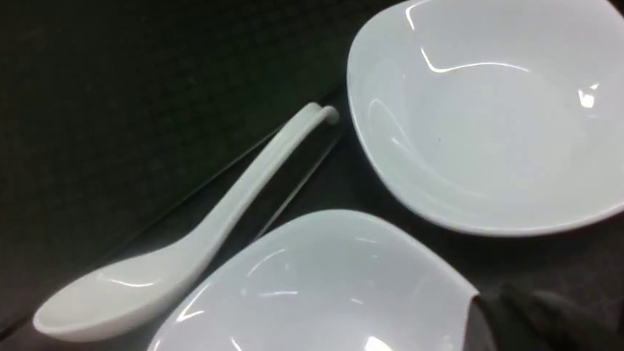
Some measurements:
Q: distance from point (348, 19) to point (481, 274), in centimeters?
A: 15.1 centimeters
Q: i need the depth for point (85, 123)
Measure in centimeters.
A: 33.0 centimeters
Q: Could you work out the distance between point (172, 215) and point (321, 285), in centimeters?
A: 8.2 centimeters
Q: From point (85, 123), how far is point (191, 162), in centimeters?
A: 6.3 centimeters
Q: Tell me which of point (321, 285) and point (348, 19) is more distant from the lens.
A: point (348, 19)
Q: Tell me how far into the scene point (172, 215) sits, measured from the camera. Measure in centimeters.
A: 30.0 centimeters
